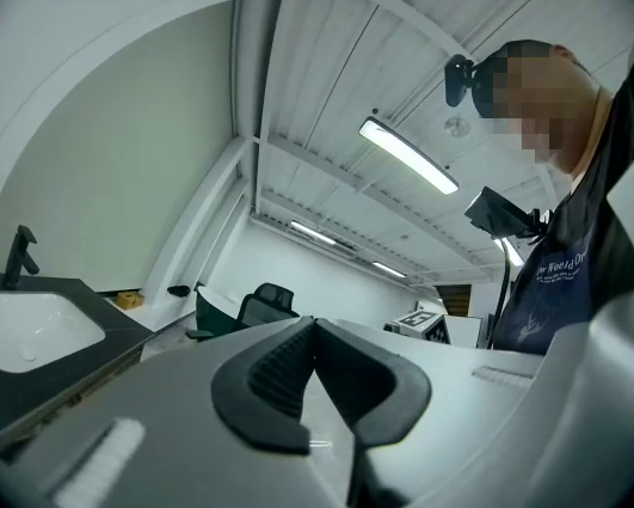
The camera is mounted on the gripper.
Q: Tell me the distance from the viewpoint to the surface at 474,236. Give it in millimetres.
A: Roughly 2484 millimetres from the viewpoint.
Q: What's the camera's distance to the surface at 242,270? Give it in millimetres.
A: About 4139 millimetres from the camera.
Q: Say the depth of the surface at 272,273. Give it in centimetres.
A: 434.0 centimetres, roughly.
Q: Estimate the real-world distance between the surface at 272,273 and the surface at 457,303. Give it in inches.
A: It comes to 196.9 inches.
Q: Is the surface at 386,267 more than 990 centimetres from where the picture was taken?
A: nope
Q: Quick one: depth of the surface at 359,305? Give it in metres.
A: About 4.836 metres.
